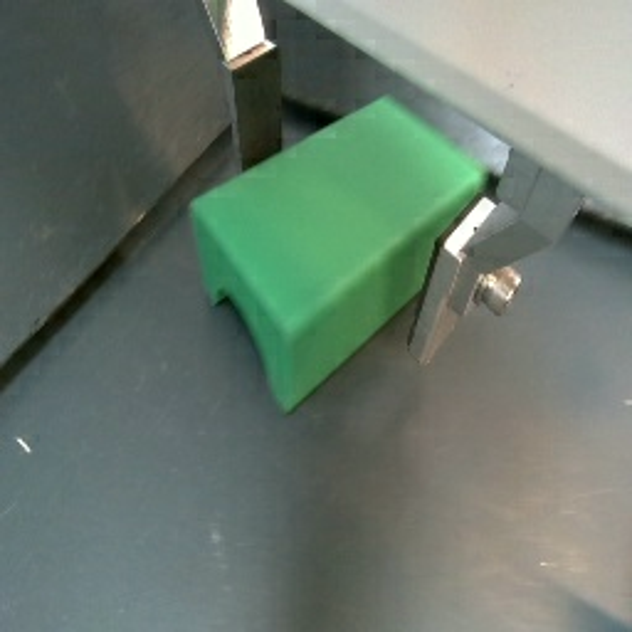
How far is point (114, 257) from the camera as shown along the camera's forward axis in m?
0.169

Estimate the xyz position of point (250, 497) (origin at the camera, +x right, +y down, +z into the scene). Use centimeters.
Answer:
(-1.8, 4.3, 12.2)

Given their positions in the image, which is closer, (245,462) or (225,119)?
(245,462)

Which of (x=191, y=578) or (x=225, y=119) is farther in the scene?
(x=225, y=119)

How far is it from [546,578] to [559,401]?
0.052 meters

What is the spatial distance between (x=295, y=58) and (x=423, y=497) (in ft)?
0.635

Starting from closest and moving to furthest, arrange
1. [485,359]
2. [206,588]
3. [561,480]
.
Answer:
[206,588] → [561,480] → [485,359]

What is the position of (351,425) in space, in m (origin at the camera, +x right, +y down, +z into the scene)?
(0.015, 0.028, 0.136)

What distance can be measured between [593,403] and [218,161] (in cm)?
19.1

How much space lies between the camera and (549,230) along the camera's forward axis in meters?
0.089

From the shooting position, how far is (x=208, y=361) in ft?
0.482

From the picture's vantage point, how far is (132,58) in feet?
0.577

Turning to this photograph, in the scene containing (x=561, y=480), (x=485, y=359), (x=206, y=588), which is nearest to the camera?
(x=206, y=588)

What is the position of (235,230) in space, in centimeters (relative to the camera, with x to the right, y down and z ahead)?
(-2.4, -2.2, 13.0)

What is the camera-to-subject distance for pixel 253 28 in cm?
14.4

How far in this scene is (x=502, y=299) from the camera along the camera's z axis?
0.357 feet

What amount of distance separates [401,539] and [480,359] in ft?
0.215

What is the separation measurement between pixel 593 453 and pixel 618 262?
3.51 inches

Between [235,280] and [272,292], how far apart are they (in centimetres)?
1.9

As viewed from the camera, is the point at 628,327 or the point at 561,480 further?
the point at 628,327

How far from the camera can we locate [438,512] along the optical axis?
123 mm

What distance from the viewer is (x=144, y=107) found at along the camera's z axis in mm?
178

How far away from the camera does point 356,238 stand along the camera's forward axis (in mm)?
132
